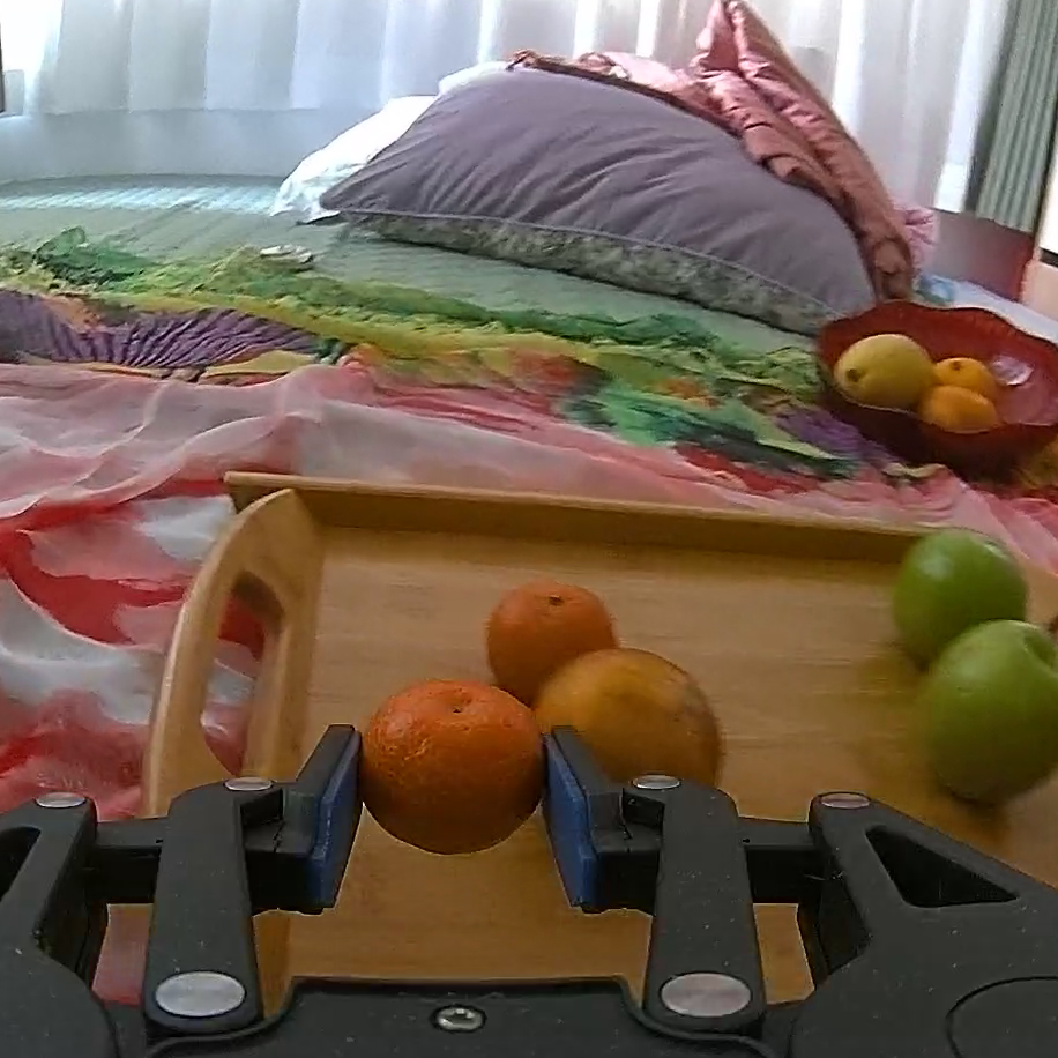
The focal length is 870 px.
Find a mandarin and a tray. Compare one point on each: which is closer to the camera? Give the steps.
Mandarin: pixel (452, 765), depth ≈ 13.5 cm
Tray: pixel (278, 531), depth ≈ 30.3 cm
Compare the depths: 13.5 < 30.3
Answer: mandarin
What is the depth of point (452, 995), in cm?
6.1
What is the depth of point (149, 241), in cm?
90.7
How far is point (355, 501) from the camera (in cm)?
34.0
